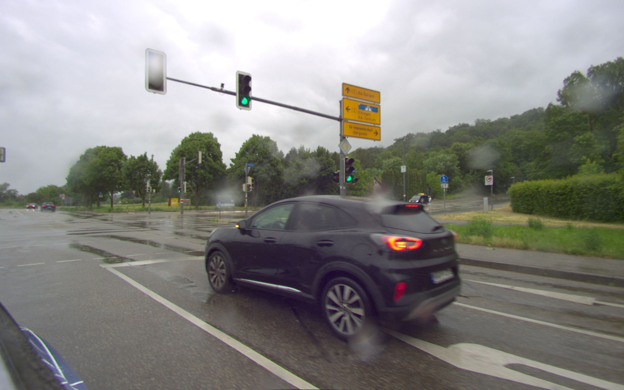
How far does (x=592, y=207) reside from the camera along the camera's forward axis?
742 inches

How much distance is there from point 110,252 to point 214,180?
44.5m

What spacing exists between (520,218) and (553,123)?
6610 centimetres

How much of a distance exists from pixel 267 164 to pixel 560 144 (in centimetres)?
6545

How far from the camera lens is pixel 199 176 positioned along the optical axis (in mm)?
48025

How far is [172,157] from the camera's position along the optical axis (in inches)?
1934

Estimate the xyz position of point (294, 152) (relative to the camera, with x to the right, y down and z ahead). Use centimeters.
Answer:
(-273, -882, 7071)

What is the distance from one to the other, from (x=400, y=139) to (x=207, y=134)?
43912 mm

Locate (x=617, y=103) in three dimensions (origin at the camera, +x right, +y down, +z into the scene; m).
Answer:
(73.47, -20.75, 76.79)

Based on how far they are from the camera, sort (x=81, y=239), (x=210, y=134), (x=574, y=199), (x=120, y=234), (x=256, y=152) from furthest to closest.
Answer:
1. (x=210, y=134)
2. (x=256, y=152)
3. (x=574, y=199)
4. (x=120, y=234)
5. (x=81, y=239)

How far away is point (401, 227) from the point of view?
10.7 ft

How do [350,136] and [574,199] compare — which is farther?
[574,199]

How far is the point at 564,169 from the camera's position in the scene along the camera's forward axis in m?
73.0

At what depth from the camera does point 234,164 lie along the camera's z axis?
5051 centimetres

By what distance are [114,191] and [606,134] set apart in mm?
111198

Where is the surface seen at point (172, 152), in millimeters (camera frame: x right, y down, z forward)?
(-20727, -6188, 49927)

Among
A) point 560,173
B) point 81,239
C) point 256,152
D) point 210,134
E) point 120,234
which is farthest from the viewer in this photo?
point 560,173

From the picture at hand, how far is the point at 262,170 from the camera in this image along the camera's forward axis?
48.2 metres

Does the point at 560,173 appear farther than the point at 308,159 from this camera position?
Yes

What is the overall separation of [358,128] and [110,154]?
56.3m

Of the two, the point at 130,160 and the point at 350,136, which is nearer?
the point at 350,136

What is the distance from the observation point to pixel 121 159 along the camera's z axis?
5855cm

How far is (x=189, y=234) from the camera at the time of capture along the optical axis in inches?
585
